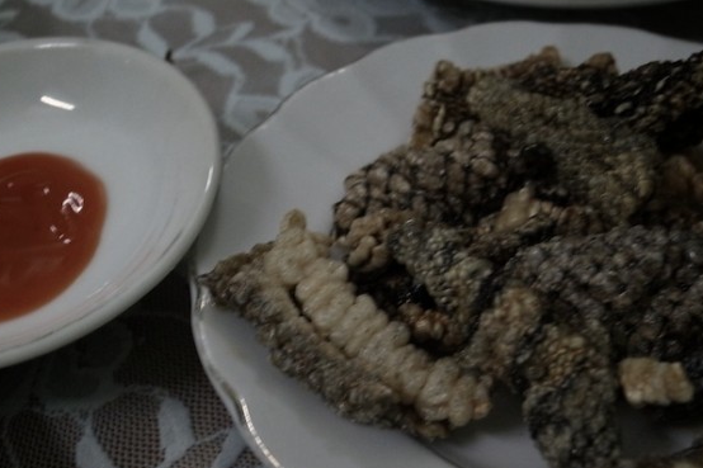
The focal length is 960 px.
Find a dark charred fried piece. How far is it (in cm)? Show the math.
Position in the image: (343, 338)
Opposite edges: (231, 256), (465, 424)
Apparent span = √((465 − 231)² + (424 − 256)²) = 288 px
Actual span ≈ 8.8 cm
Distance = focal length × actual span / apparent span = 960 × 8.8 / 288 = 29.3 cm
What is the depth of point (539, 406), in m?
0.272
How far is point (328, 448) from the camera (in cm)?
28.2
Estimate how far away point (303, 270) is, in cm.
30.7
